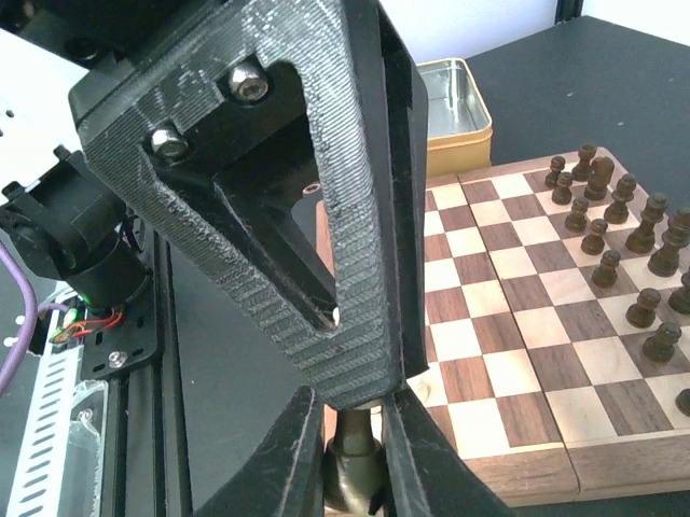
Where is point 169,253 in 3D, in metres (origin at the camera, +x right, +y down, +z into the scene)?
(-0.192, -0.007, 0.472)

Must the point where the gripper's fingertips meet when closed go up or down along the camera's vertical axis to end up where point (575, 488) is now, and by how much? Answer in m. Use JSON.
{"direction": "down", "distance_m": 0.088}

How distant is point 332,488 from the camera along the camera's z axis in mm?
80

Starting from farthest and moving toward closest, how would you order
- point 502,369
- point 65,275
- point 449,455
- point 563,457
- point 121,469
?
point 65,275, point 121,469, point 502,369, point 563,457, point 449,455

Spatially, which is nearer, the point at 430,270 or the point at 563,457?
the point at 563,457

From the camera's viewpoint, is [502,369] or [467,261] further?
[467,261]

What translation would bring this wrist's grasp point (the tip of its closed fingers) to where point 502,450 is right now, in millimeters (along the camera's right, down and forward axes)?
(90, 76, 144)

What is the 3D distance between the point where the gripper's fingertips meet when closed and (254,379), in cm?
25.7

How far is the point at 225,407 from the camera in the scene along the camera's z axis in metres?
0.324

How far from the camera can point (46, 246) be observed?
1.053ft

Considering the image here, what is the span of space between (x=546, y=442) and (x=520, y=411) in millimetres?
21

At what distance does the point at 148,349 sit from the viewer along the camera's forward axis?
0.364 meters

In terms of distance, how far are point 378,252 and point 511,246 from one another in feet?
0.971

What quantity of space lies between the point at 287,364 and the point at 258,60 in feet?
0.955

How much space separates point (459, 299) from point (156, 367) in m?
0.261

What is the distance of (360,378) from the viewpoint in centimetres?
8.1

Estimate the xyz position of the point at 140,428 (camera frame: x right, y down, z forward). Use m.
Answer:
(-0.155, 0.131, 0.325)

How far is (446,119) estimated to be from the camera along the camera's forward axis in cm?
53.7

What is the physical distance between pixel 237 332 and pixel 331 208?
319mm

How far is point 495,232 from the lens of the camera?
0.356m

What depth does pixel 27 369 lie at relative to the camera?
0.393 meters

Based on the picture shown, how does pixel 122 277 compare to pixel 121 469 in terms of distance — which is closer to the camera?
pixel 121 469

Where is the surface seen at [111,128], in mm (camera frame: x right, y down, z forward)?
(-45, -26, 82)

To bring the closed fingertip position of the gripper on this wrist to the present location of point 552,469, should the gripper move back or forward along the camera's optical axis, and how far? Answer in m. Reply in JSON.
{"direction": "forward", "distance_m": 0.132}

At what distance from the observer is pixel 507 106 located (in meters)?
0.533

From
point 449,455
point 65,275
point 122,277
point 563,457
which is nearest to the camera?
point 449,455

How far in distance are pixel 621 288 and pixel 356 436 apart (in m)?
0.289
